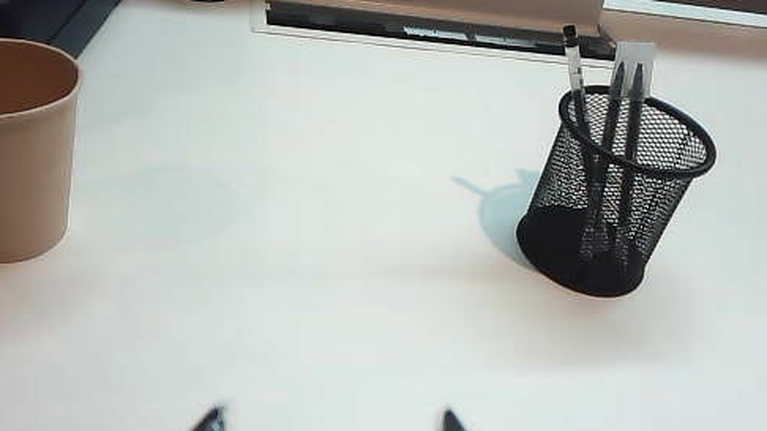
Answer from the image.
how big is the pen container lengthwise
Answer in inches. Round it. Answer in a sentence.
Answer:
The length of the pen container is about 5 inches.
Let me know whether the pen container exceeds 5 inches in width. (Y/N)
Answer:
N
